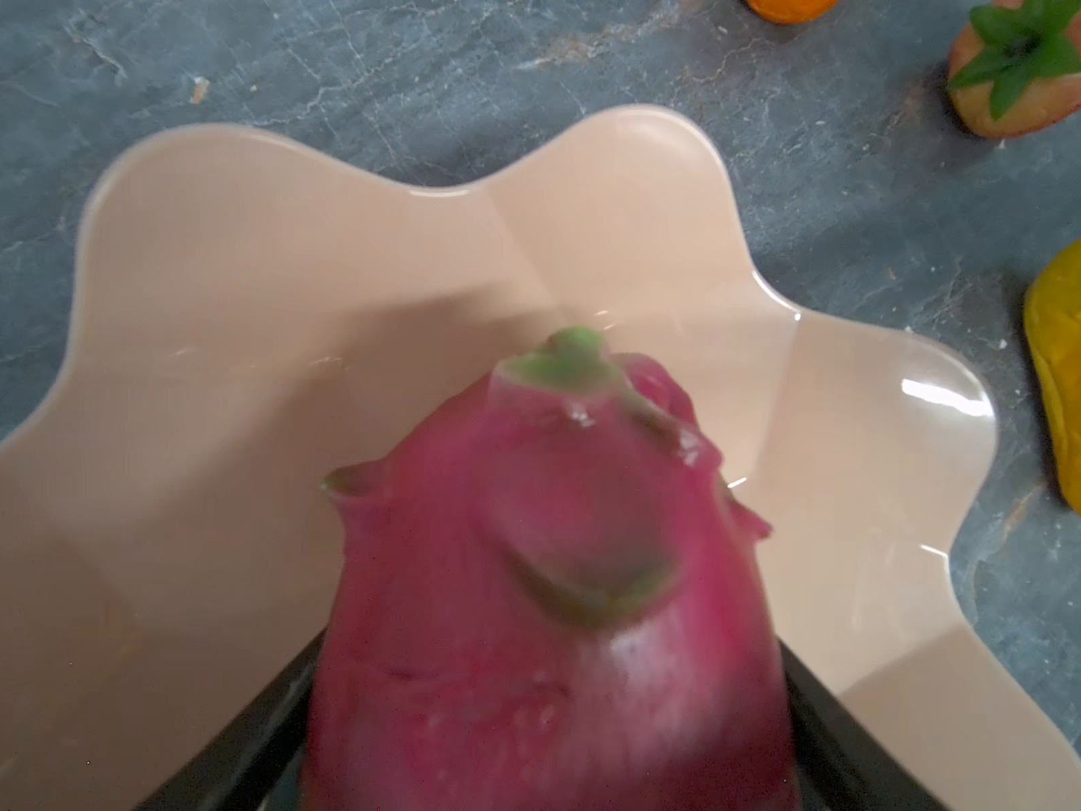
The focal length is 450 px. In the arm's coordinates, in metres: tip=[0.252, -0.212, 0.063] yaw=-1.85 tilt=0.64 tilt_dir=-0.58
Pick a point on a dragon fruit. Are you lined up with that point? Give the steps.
Dragon fruit: at (552, 666)
Spot straight below the gripper: (535, 654)
Error right in the image ≈ -0.007 m, after correcting for the viewing angle (in raw pixels, the point is right of the landing spot)
Error up in the image ≈ 0.014 m, after correcting for the viewing angle (in raw pixels, the point is below the landing spot)
Image right, in the arm's axes = (cos(yaw), sin(yaw)) = (cos(-1.85), sin(-1.85)) = (-0.276, -0.961)
Image up, in the arm's axes = (-sin(yaw), cos(yaw)) = (0.961, -0.276)
Move = error right * image right + error up * image up = -0.007 * (-0.276, -0.961) + 0.014 * (0.961, -0.276) = (0.015, 0.003) m
Goal = tip + move = (0.252, -0.212) + (0.015, 0.003) = (0.267, -0.209) m
Distance to move = sqrt(0.015^2 + 0.003^2) = 0.015 m
Lined up (within 0.02 m)? 0.015 < 0.02, so yes
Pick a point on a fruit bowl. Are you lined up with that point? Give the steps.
Fruit bowl: at (115, 570)
Spot straight below the gripper: (535, 654)
Error right in the image ≈ -0.087 m
Error up in the image ≈ 0.017 m
Image right, in the arm's axes = (cos(yaw), sin(yaw)) = (cos(-1.85), sin(-1.85)) = (-0.276, -0.961)
Image up, in the arm's axes = (-sin(yaw), cos(yaw)) = (0.961, -0.276)
Move = error right * image right + error up * image up = -0.087 * (-0.276, -0.961) + 0.017 * (0.961, -0.276) = (0.040, 0.079) m
Goal = tip + move = (0.252, -0.212) + (0.040, 0.079) = (0.292, -0.133) m
Distance to move = sqrt(0.040^2 + 0.079^2) = 0.089 m
Lined up (within 0.02 m)? 0.089 >= 0.02, so no
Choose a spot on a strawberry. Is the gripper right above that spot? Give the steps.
Strawberry: at (1038, 55)
Spot straight below the gripper: (535, 654)
Error right in the image ≈ 0.206 m
Error up in the image ≈ 0.185 m
Image right, in the arm's axes = (cos(yaw), sin(yaw)) = (cos(-1.85), sin(-1.85)) = (-0.276, -0.961)
Image up, in the arm's axes = (-sin(yaw), cos(yaw)) = (0.961, -0.276)
Move = error right * image right + error up * image up = 0.206 * (-0.276, -0.961) + 0.185 * (0.961, -0.276) = (0.121, -0.249) m
Goal = tip + move = (0.252, -0.212) + (0.121, -0.249) = (0.373, -0.461) m
Distance to move = sqrt(0.121^2 + (-0.249)^2) = 0.277 m
Lined up (within 0.02 m)? 0.277 >= 0.02, so no
